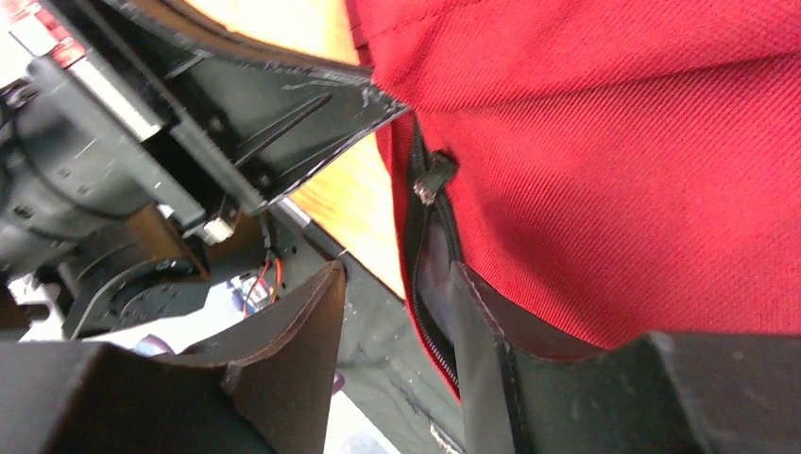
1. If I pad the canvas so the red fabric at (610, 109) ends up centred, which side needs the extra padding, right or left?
Right.
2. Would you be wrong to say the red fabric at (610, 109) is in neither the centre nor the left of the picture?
No.
